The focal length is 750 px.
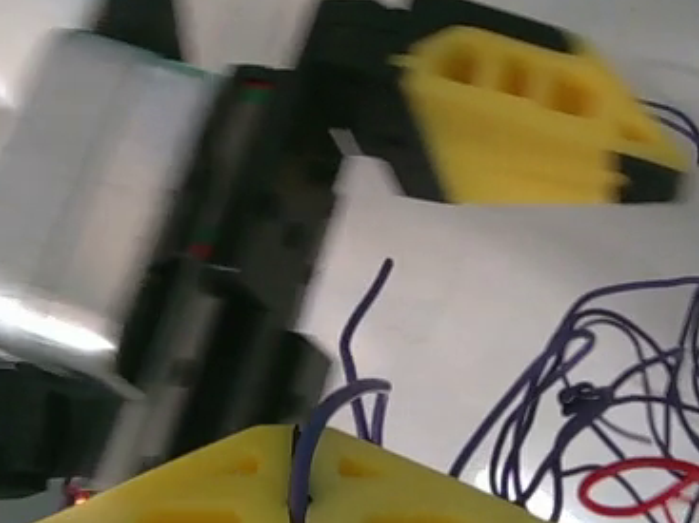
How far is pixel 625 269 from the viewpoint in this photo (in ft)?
0.983

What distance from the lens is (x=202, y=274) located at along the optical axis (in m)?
0.147

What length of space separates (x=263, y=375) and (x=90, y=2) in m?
0.094

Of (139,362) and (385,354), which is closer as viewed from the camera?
(139,362)

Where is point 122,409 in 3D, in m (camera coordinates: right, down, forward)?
(-0.043, 0.028, 0.142)

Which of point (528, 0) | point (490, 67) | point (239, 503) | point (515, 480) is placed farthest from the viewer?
point (528, 0)

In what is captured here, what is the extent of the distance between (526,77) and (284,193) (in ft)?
0.190

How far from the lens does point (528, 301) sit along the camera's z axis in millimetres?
325

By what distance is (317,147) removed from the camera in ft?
0.554

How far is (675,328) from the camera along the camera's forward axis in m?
0.285

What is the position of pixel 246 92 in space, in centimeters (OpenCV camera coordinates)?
(-2.2, -3.7, 15.9)

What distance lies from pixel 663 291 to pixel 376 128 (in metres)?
0.162

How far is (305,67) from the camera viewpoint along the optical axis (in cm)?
15.9

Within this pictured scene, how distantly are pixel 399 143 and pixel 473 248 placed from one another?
17.3 centimetres

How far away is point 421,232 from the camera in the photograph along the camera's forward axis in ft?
1.210

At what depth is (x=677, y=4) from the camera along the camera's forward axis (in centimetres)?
29.9

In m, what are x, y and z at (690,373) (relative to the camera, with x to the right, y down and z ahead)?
(0.121, 0.039, 0.279)

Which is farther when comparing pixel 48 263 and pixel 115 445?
pixel 115 445

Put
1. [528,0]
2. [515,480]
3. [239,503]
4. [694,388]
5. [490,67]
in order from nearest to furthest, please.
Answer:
[239,503]
[490,67]
[694,388]
[515,480]
[528,0]

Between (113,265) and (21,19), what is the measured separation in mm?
38

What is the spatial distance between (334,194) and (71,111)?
0.099 m

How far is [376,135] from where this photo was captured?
0.593 feet

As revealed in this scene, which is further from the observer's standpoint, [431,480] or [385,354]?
[385,354]
